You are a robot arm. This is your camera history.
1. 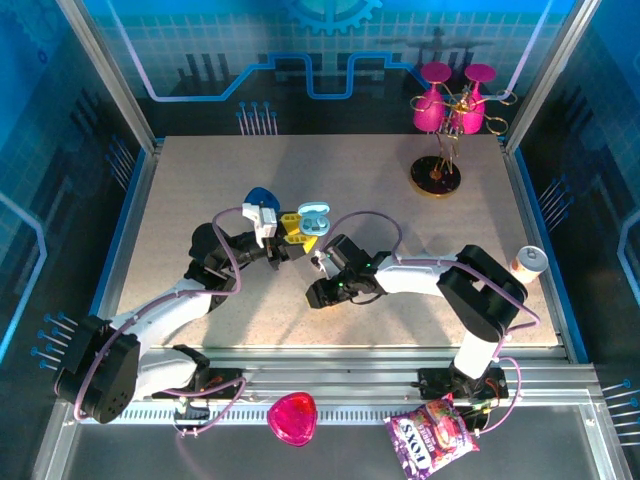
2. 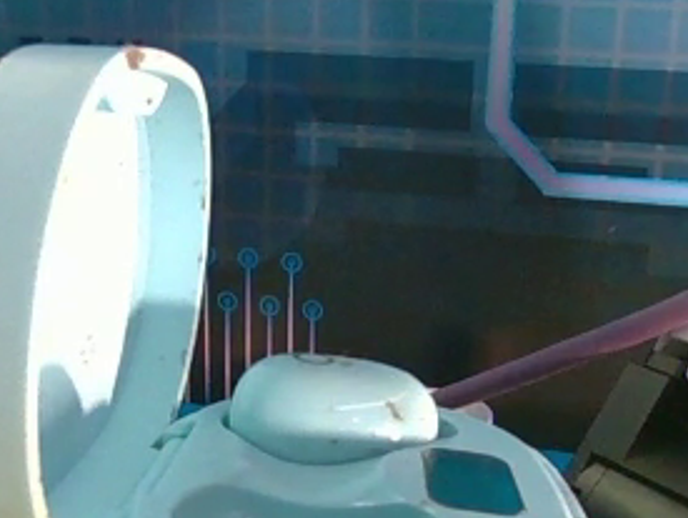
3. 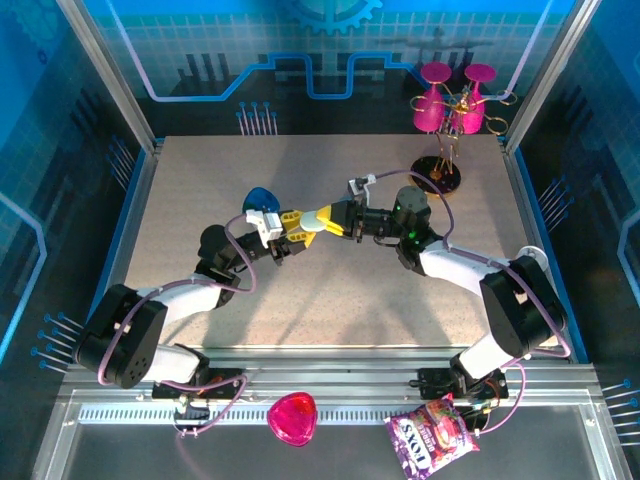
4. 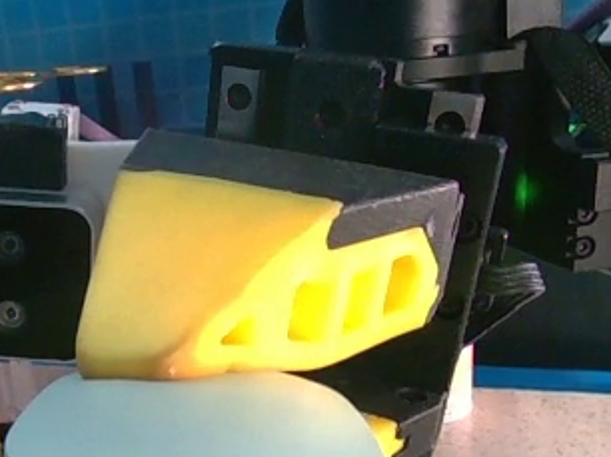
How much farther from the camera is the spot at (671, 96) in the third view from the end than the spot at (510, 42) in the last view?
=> 450 mm
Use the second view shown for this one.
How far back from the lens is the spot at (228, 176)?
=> 782 mm
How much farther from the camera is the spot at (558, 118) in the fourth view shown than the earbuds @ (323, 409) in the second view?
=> 153 mm
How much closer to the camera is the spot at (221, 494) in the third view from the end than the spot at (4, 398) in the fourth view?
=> 636 mm
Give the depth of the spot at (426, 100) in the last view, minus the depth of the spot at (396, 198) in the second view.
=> -590 mm
